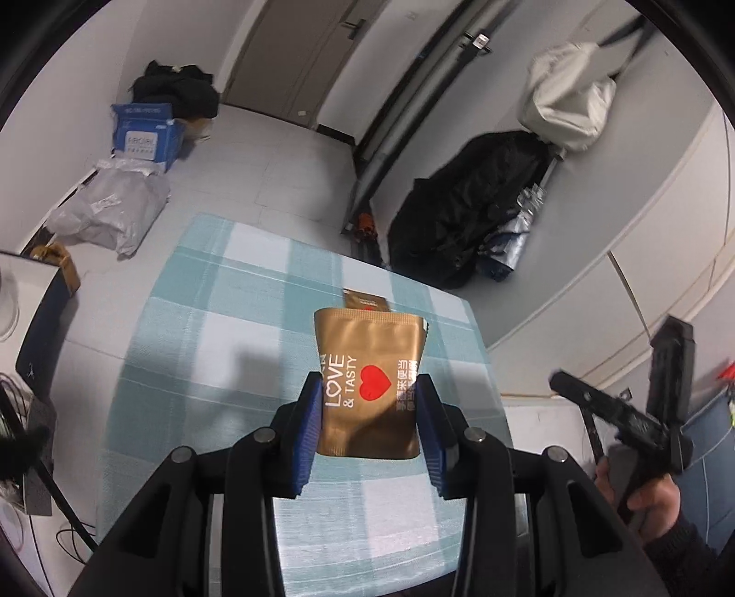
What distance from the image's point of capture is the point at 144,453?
0.434ft

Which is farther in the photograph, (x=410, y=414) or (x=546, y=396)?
(x=546, y=396)

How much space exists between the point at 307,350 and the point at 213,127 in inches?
69.60

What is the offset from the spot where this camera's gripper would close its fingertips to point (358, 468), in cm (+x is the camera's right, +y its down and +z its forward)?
(-0.7, 9.7, 8.4)

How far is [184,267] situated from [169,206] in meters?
0.829

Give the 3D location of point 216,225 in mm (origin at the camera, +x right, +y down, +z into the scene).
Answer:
(-177, -104, 287)

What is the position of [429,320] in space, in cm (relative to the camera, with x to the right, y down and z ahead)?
(8.5, 1.0, 38.1)

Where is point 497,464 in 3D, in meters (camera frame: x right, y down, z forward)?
(0.035, 0.041, 0.062)

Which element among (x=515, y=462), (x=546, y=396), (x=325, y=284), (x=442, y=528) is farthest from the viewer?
(x=546, y=396)

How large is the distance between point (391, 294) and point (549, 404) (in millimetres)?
1326

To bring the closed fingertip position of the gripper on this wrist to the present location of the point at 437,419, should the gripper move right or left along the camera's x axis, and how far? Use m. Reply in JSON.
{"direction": "right", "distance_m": 0.023}

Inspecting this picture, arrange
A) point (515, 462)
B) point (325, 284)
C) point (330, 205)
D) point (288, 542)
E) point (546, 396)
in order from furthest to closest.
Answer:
point (330, 205) → point (546, 396) → point (325, 284) → point (288, 542) → point (515, 462)

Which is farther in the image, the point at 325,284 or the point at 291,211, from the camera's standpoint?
the point at 291,211

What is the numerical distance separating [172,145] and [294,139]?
102.0 centimetres

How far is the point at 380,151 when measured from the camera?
50.38 inches

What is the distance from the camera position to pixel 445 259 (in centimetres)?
55.3

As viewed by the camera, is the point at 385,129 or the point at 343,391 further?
the point at 385,129

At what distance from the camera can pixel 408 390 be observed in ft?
0.359

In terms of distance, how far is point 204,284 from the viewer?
0.240 m

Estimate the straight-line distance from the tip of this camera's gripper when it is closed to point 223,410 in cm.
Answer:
13.0

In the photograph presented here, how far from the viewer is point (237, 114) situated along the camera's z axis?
1.530m

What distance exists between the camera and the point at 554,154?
1.386 ft

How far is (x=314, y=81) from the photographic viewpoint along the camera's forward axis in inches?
63.17

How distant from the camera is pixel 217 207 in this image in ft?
2.950

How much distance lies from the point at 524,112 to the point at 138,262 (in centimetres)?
100.2

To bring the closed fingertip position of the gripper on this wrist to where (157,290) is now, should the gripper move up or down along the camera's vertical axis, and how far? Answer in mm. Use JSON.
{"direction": "up", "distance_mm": 56}

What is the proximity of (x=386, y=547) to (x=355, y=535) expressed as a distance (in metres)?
0.032
